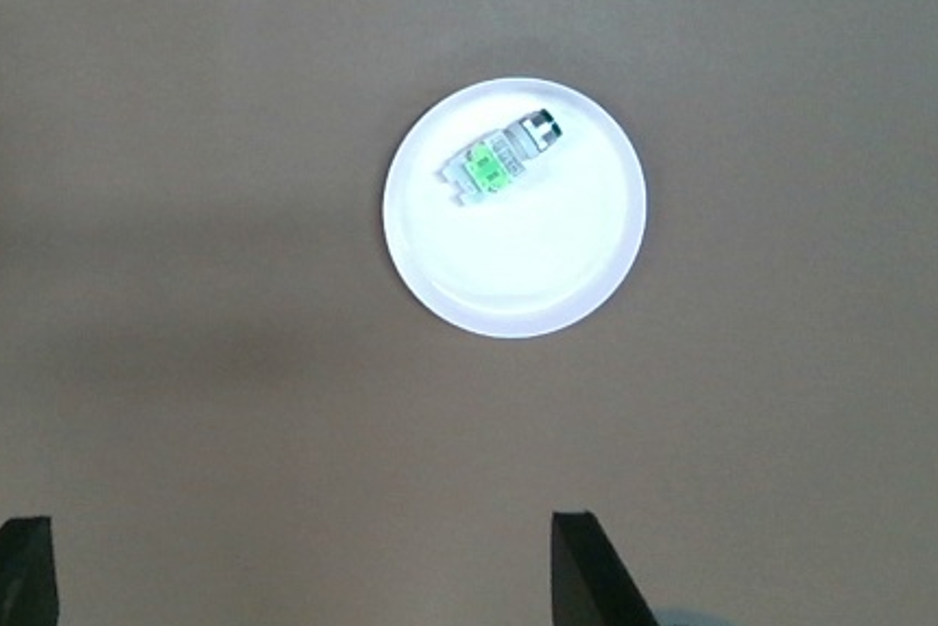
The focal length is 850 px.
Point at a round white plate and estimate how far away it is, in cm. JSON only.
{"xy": [524, 262], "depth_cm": 61.1}
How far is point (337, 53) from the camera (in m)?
0.597
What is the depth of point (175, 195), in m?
0.615
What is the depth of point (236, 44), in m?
0.598
